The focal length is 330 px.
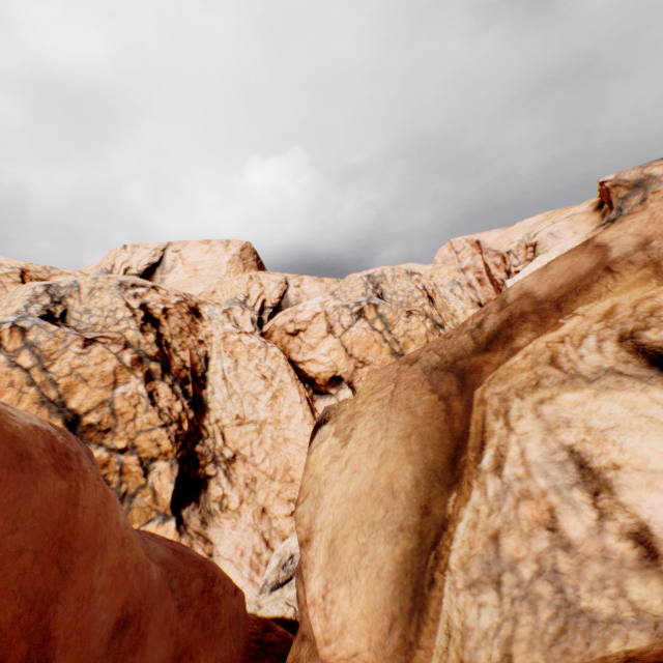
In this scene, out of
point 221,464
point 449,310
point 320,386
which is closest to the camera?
point 221,464

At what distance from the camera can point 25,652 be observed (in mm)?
3053

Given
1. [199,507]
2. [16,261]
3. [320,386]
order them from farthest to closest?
1. [16,261]
2. [320,386]
3. [199,507]

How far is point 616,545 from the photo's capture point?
254cm

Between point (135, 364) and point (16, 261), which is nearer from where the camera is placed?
point (135, 364)

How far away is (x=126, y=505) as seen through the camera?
20547mm

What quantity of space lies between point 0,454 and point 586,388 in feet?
21.9

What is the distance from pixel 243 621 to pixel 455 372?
23.1 feet

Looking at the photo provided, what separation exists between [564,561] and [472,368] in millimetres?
3499

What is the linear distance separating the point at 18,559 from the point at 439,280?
53.2 metres

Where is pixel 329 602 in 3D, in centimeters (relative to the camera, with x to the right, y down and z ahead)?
(-2, 289, 354)

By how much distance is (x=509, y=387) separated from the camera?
5082mm

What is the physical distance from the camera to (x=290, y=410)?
1169 inches

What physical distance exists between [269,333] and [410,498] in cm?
3167

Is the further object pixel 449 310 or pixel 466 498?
pixel 449 310

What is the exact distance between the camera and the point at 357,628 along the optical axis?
3.21 metres

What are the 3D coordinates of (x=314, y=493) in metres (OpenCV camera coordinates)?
(-0.25, 2.37, 4.84)

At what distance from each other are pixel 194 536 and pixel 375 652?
72.6 feet

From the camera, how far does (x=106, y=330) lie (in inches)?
891

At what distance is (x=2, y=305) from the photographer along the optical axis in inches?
843

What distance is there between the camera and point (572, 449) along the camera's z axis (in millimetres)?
3449

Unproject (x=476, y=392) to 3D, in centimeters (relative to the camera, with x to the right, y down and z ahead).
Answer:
(228, 95, 522)

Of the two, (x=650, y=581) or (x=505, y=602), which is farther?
(x=505, y=602)
